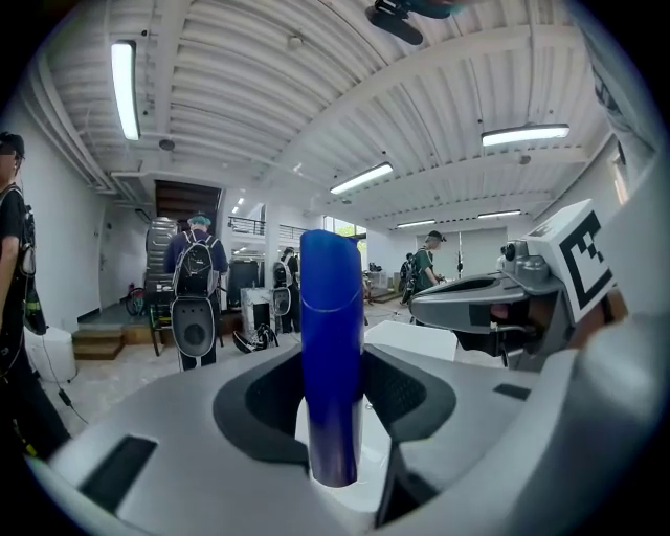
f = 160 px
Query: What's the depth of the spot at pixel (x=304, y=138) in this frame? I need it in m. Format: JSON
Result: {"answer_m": 1.673}
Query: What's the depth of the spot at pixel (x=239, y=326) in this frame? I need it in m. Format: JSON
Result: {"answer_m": 2.588}
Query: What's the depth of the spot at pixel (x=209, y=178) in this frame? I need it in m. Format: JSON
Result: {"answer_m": 2.109}
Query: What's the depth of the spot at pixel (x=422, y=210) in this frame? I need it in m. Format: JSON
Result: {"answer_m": 4.430}
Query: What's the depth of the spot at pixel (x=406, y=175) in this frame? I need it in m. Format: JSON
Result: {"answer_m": 2.682}
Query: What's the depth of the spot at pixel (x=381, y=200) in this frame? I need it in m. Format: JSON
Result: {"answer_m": 3.913}
